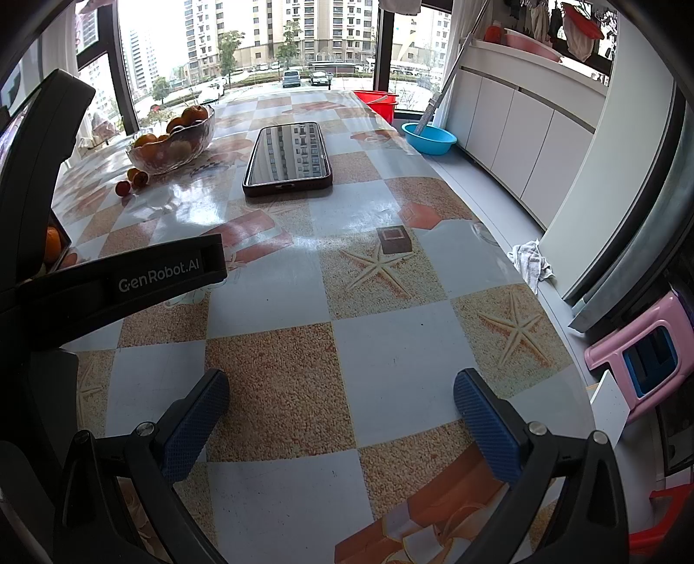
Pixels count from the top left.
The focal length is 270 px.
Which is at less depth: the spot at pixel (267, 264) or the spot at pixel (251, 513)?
the spot at pixel (251, 513)
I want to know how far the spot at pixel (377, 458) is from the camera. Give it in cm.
around 9.3cm
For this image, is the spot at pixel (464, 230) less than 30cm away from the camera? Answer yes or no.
yes
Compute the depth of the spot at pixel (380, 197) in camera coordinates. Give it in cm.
around 19.5cm
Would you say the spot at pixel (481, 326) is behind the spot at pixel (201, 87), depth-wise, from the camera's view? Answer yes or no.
no
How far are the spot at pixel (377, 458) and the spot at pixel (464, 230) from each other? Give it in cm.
around 15.5cm
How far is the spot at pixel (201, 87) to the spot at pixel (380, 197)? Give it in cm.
around 339.1cm
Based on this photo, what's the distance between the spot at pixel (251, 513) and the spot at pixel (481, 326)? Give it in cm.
around 14.1cm
